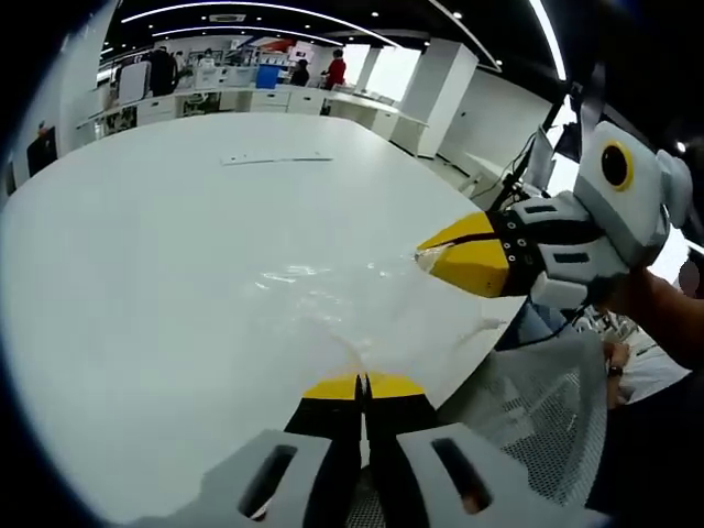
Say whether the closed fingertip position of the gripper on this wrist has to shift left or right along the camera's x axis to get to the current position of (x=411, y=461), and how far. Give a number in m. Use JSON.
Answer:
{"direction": "right", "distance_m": 0.016}

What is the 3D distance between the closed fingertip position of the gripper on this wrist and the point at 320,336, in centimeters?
12.7

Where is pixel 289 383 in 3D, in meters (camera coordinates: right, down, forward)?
(-0.065, 0.111, 0.197)

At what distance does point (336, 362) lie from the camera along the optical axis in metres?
0.227

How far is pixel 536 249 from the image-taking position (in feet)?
0.323

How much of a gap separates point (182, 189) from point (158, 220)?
98 mm

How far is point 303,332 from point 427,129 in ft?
14.361

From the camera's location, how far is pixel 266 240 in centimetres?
31.5

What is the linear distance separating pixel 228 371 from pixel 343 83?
15.357 feet

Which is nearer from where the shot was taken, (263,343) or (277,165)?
(263,343)

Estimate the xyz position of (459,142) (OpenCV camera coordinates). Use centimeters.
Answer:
(208.0, -256.9, 405.7)

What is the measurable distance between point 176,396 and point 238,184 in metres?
0.380

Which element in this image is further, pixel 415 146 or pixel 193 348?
pixel 415 146

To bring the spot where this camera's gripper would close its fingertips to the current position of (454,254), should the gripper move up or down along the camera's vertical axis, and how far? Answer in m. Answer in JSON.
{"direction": "up", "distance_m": 0.057}

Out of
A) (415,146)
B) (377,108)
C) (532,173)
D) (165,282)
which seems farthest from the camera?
(415,146)

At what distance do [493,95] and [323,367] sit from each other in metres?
5.259

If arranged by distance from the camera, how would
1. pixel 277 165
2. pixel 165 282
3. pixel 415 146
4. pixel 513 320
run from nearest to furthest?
pixel 165 282 < pixel 513 320 < pixel 277 165 < pixel 415 146

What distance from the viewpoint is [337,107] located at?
2.892 meters

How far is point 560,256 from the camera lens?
90 millimetres

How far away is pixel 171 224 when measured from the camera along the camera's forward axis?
0.272 meters

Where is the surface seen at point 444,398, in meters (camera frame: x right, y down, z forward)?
(0.099, 0.152, 0.227)

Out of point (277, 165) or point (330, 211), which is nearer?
point (330, 211)

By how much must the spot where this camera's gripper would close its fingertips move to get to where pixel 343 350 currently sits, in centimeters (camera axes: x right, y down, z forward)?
(-1.3, 3.8, 11.4)

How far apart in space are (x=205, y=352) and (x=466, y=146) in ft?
16.769

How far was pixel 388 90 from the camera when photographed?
4.306m

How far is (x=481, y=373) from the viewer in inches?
10.58

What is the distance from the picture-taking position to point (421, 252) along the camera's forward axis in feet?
0.427
